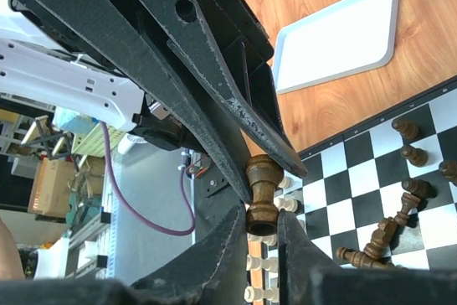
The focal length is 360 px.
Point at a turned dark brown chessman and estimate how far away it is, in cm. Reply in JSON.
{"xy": [264, 173], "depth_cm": 15.0}
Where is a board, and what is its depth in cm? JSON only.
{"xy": [348, 192], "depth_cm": 36.7}
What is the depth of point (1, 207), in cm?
374.6
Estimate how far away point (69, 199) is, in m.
3.365
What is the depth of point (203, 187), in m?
0.600
